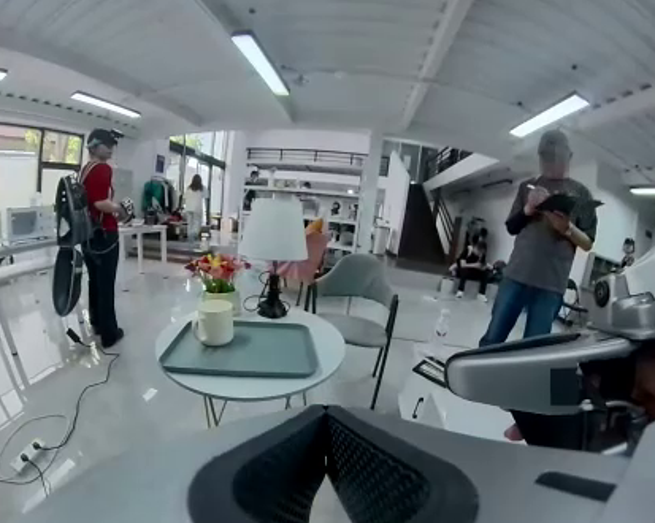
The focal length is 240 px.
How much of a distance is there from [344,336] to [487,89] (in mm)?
3229

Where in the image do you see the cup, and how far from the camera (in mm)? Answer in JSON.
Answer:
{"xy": [214, 320], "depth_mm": 491}

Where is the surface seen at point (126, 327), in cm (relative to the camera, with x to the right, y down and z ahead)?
(-169.1, 51.5, 159.0)

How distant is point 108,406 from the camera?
2.693ft

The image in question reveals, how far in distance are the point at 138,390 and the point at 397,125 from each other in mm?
4644

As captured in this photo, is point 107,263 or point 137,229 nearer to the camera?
point 107,263

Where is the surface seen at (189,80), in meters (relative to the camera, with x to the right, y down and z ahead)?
(-1.794, -2.478, 2.554)

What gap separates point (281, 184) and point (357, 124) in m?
1.66

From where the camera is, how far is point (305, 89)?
3.07 meters

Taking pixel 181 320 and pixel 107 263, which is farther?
pixel 107 263

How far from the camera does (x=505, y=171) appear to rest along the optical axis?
4.41 meters

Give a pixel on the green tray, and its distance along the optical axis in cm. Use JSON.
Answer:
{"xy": [265, 351], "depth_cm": 52.7}

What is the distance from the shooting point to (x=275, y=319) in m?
0.72

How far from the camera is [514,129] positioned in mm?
2308

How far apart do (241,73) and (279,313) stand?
3.28m

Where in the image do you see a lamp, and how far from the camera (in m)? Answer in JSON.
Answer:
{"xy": [276, 235], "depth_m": 0.643}

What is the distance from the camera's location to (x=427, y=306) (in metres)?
3.24

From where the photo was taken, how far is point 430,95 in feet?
9.04

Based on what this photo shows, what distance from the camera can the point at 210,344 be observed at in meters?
0.49

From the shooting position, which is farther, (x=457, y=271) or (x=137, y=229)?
(x=457, y=271)
